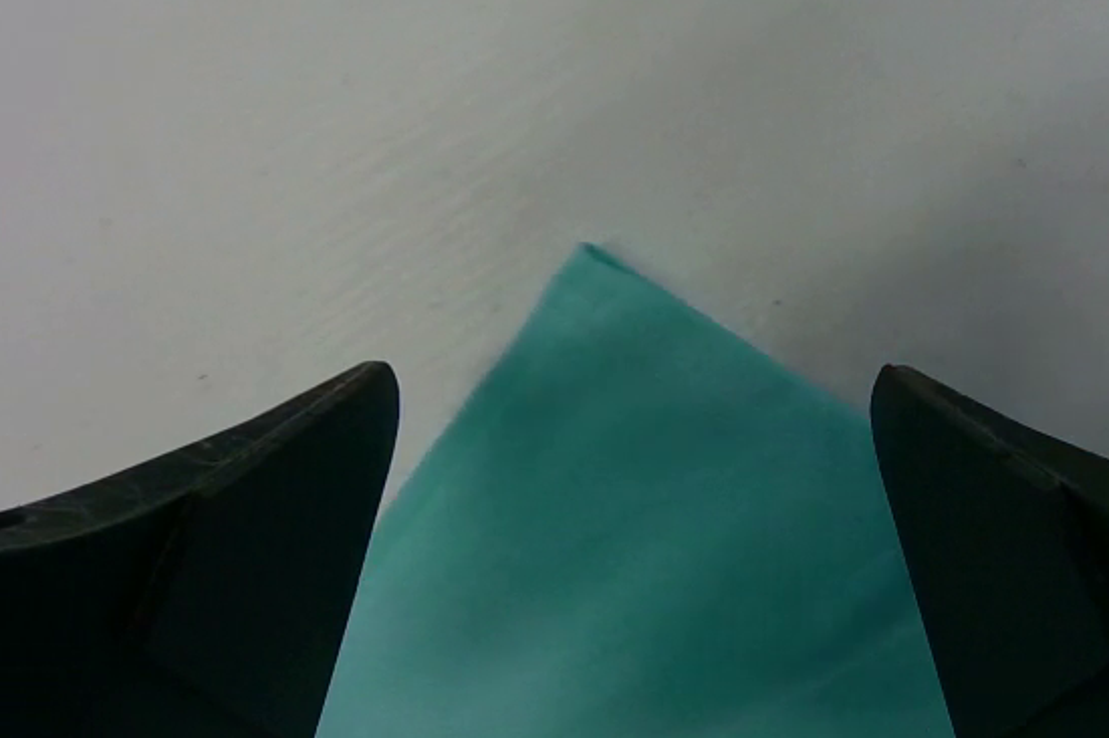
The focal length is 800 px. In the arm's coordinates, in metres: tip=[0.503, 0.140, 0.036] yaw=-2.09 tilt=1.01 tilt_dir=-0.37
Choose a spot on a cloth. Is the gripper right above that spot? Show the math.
Cloth: at (642, 557)
Where the gripper would land: (649, 370)
Gap right in the image ≈ -0.001 m
Gap up in the image ≈ -0.040 m
Image right, in the arm's axes = (cos(yaw), sin(yaw)) = (cos(-2.09), sin(-2.09)) = (-0.496, -0.868)
Image up, in the arm's axes = (-sin(yaw), cos(yaw)) = (0.868, -0.496)
Move = gap right × image right + gap up × image up = -0.001 × (-0.496, -0.868) + (-0.040) × (0.868, -0.496) = (-0.034, 0.021) m
Target = tip + move = (0.503, 0.140) + (-0.034, 0.021) = (0.469, 0.161) m
Length of the move = √((-0.034)² + 0.021²) = 0.040 m
Lined up (within 0.02 m)? 0.040 ≥ 0.02, so no
